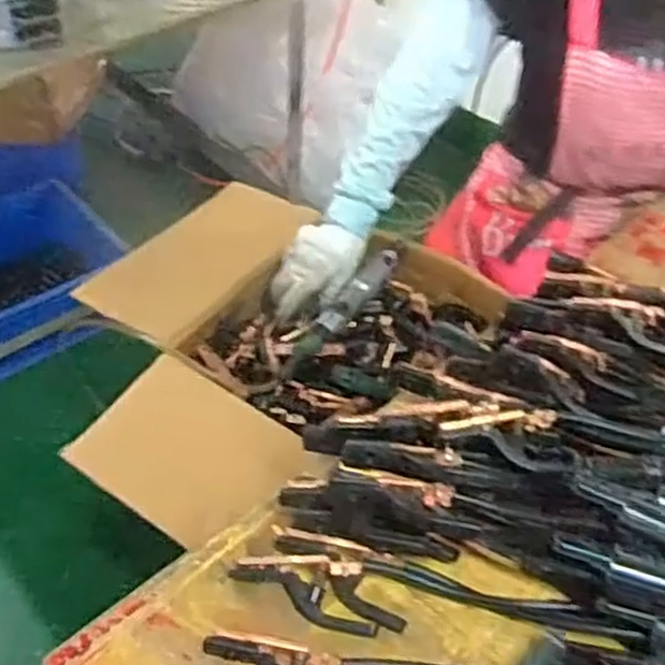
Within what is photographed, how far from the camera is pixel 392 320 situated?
118.7 cm

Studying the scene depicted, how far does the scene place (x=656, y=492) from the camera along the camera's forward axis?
612 millimetres

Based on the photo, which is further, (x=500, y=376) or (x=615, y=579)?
(x=500, y=376)

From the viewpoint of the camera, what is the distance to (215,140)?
2353mm

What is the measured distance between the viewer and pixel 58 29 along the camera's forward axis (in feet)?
3.934

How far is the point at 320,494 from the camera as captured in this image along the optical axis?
627 mm

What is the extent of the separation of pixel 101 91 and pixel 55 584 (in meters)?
1.660

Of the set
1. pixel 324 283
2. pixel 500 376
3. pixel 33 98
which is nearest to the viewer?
pixel 500 376

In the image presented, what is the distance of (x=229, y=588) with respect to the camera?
626 millimetres

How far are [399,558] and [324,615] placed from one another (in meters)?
0.075

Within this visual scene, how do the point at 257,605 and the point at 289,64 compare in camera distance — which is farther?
the point at 289,64

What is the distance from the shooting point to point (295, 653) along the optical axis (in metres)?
0.577

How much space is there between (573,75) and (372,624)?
0.702m

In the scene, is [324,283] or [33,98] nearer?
[324,283]

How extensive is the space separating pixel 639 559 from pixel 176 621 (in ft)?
1.139

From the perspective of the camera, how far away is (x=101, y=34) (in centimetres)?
127.8

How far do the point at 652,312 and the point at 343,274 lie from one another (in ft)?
1.458

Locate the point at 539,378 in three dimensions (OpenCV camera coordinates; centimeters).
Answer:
(18.3, 4.3, 72.1)

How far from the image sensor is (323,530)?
2.041ft

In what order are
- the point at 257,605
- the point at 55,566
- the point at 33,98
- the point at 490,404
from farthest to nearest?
the point at 33,98, the point at 55,566, the point at 490,404, the point at 257,605

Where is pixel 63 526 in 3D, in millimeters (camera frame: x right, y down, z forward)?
(-520, 378, 1535)

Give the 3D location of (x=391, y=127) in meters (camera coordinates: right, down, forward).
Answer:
(0.076, -0.259, 1.091)

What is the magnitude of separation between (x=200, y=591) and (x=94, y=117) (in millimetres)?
2317
